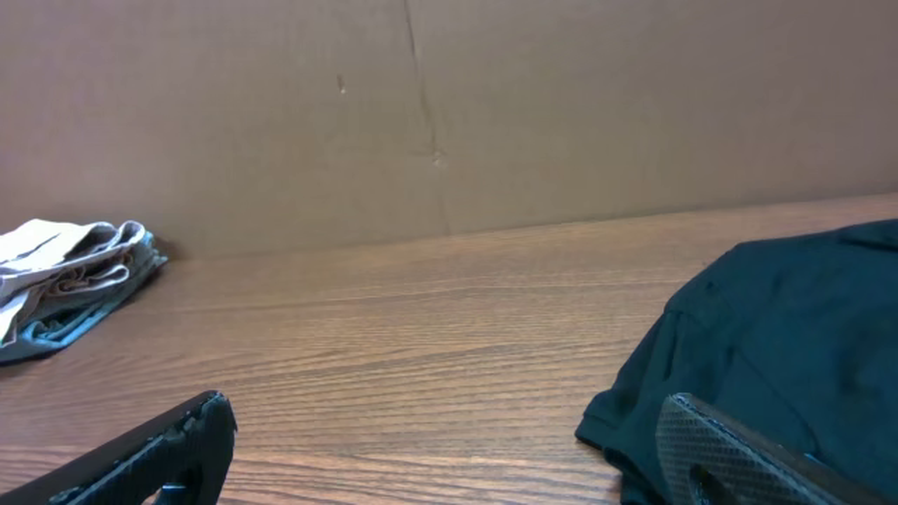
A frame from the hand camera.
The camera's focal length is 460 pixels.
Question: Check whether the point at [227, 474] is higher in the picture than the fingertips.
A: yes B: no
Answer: B: no

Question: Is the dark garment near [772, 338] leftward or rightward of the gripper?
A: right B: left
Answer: A: right

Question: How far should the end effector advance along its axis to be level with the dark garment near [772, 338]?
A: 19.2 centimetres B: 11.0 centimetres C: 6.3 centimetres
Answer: A: 19.2 centimetres

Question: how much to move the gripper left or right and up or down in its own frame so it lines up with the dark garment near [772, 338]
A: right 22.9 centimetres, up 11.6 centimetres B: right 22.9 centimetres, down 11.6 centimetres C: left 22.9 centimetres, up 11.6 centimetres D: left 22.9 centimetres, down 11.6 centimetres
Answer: B: right 22.9 centimetres, down 11.6 centimetres

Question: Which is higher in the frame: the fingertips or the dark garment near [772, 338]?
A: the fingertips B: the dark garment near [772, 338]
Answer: B: the dark garment near [772, 338]

